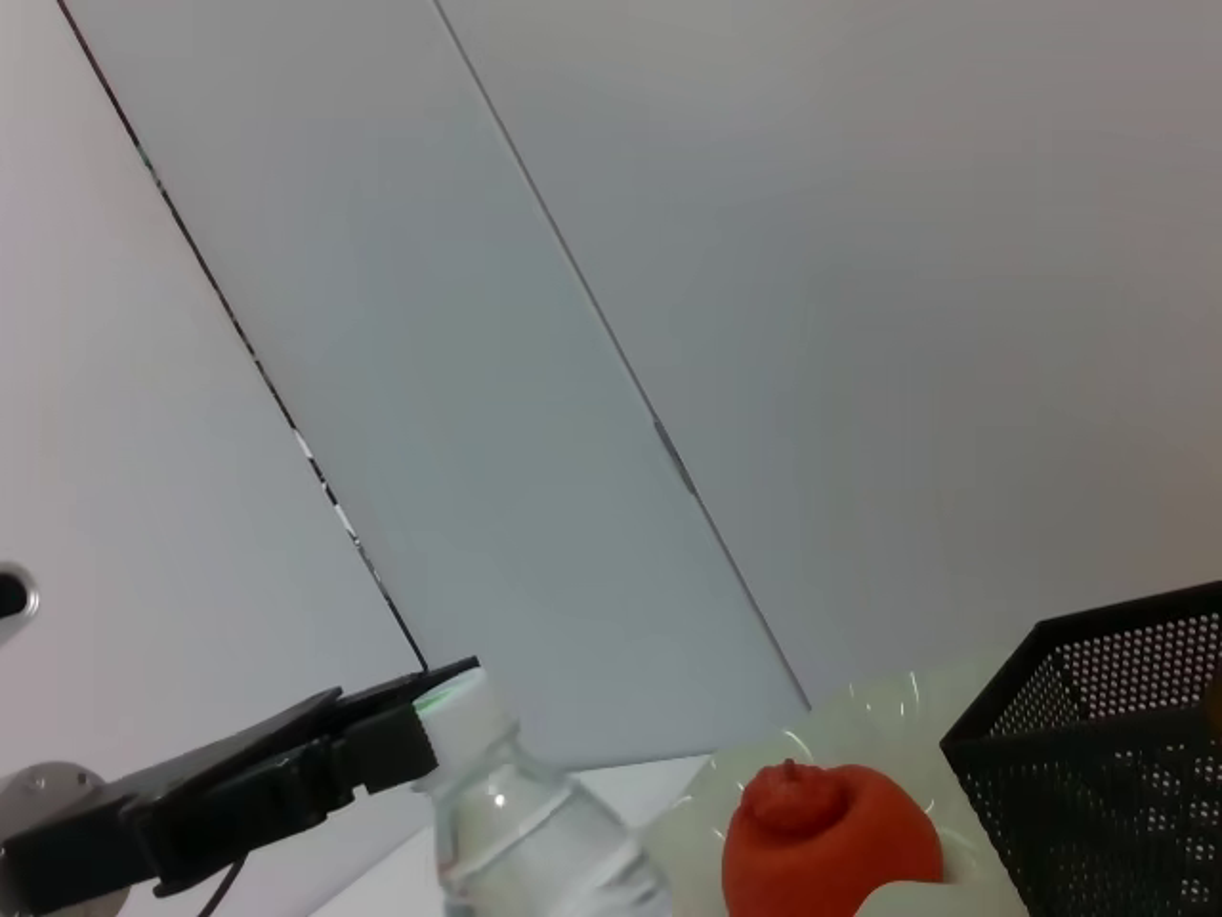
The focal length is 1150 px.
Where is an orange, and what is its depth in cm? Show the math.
Location: (831, 845)
Opposite edges: (726, 837), (938, 837)
Apparent size = 938 - 726 = 212 px
True size ≈ 8.2 cm
Distance from the camera = focal length · true size / apparent size = 1150 · 8.2 / 212 = 44.5 cm
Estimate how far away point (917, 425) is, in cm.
54.2
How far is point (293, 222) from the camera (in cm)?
84.3
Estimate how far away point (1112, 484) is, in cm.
49.1
